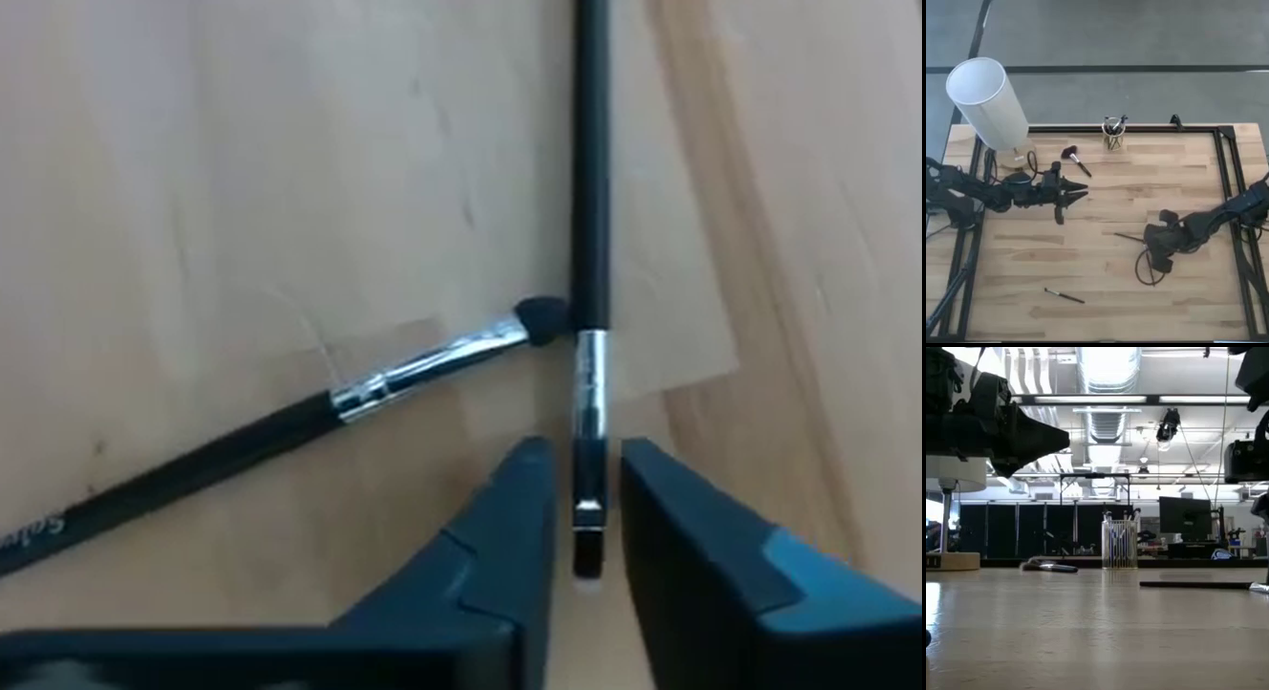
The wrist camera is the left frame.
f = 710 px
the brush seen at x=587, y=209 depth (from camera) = 10.5 cm
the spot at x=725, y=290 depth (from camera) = 10.5 cm
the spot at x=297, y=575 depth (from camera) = 10.9 cm
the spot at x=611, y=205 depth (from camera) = 10.6 cm
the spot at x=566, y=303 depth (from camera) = 10.6 cm
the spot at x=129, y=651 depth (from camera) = 3.5 cm
